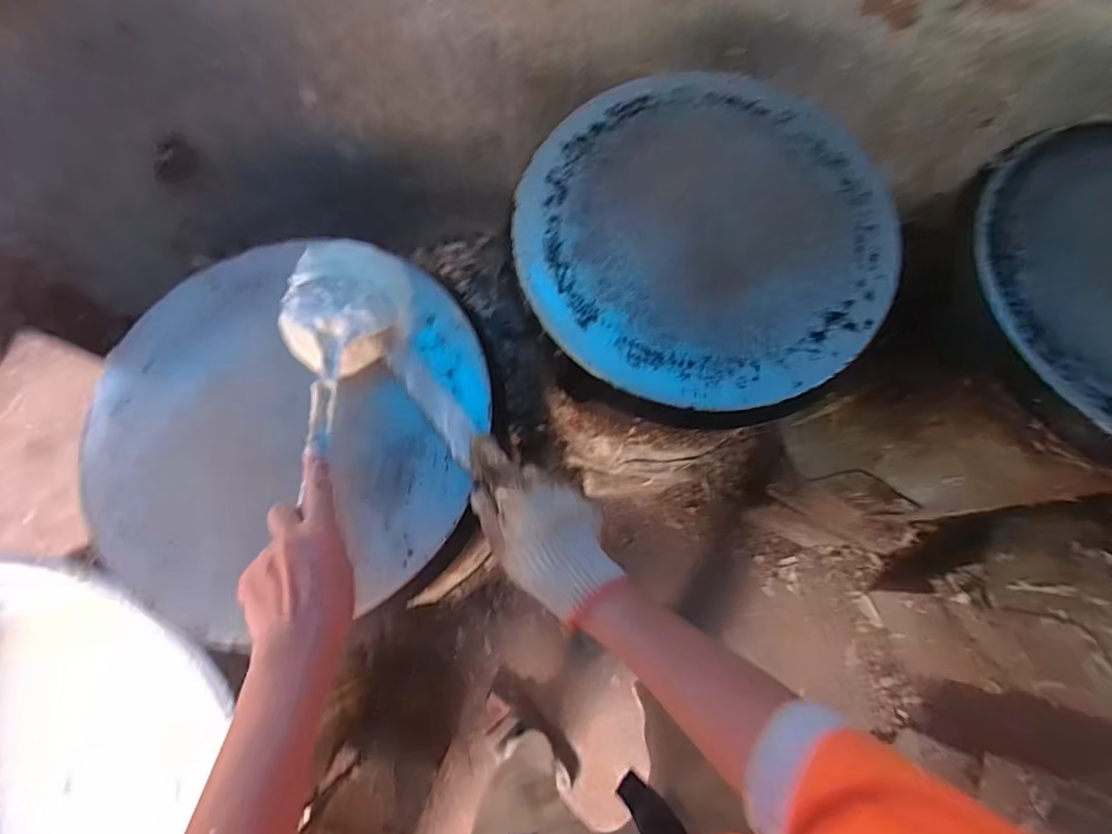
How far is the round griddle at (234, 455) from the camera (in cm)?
50.0
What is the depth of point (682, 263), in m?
0.520
